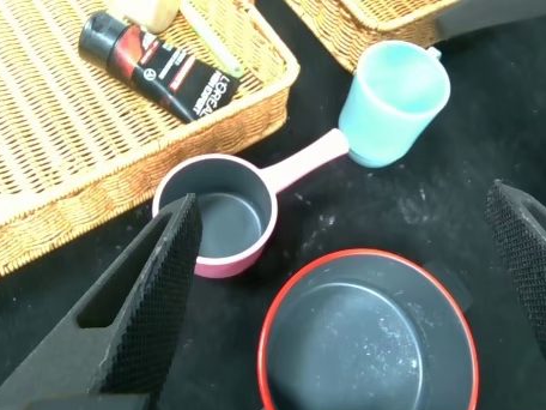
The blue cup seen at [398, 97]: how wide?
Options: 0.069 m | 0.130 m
0.069 m

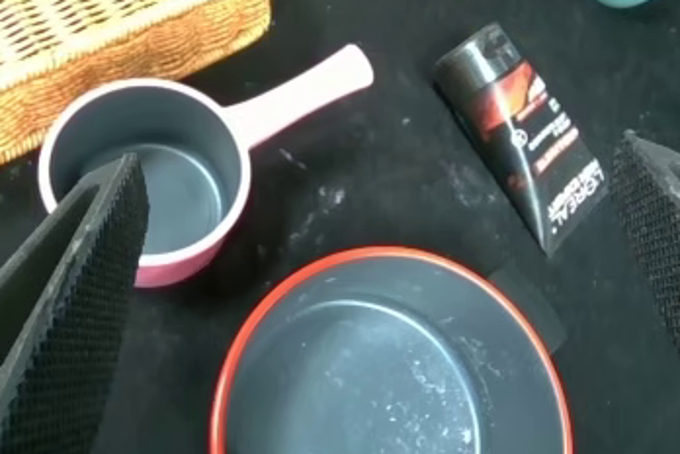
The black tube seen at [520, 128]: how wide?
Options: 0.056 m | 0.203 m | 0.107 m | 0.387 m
0.056 m

